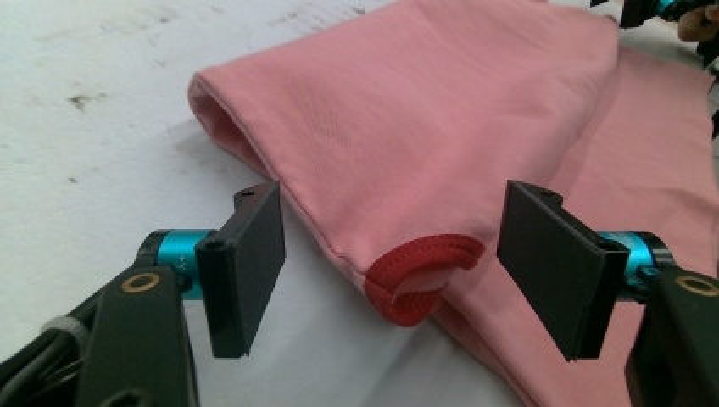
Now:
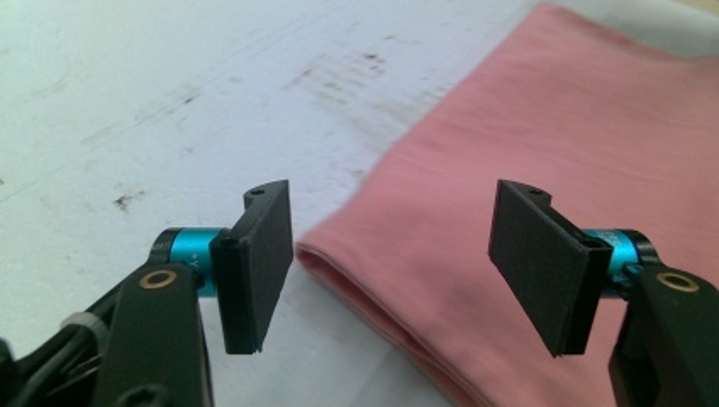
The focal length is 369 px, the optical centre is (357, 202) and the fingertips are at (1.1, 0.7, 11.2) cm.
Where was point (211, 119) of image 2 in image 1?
[187, 40]
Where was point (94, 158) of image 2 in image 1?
[47, 56]
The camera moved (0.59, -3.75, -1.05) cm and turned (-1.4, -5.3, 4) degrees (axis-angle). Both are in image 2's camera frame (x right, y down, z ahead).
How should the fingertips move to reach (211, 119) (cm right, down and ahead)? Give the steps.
Same point in image 1: (187, 40)
Lens distortion: small
Corrected for the turn = (187, 40) rotated by (1.4, 5.3, -4) degrees = (215, 46)
Disparity in y = 46 - 119 = -73 px
Pixels from centre = 46 - 202 = -156 px
Depth = (focal length * move down - pixels from centre * move ahead) / disparity = (369 * (-3.75) - (-156) * (-1.05)) / (-73) = (-1383.75 - 163.8) / (-73) = -1547.55 / (-73) = 21.2 cm
Right of the camera ~ -8.5 cm
Down from the camera ~ -4.8 cm
Offset = (right, down, depth) - fingertips = (-8.5, -4.8, 21.2) - (1.1, 0.7, 11.2) = (-9.6, -5.5, 10.0) cm
Between the fingers? no
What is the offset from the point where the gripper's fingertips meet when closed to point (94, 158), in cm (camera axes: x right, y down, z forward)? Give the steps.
Same point in image 1: (47, 56)
Lens distortion: small
Corrected for the turn = (47, 56) rotated by (1.4, 5.3, -4) degrees = (90, 76)
Disparity in y = 76 - 158 = -82 px
Pixels from centre = 76 - 202 = -126 px
Depth = (focal length * move down - pixels from centre * move ahead) / disparity = (369 * (-3.75) - (-126) * (-1.05)) / (-82) = (-1383.75 - 132.3) / (-82) = -1516.05 / (-82) = 18.5 cm
Right of the camera ~ -13.4 cm
Down from the camera ~ -2.2 cm
Offset = (right, down, depth) - fingertips = (-13.4, -2.2, 18.5) - (1.1, 0.7, 11.2) = (-14.5, -2.9, 7.3) cm
Between the fingers? no
